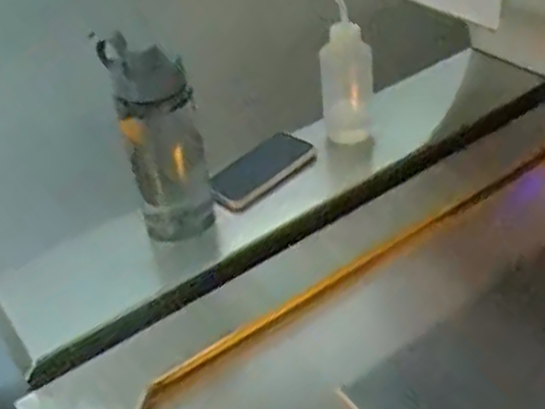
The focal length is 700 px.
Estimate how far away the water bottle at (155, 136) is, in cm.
86.1
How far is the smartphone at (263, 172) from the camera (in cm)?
97.0
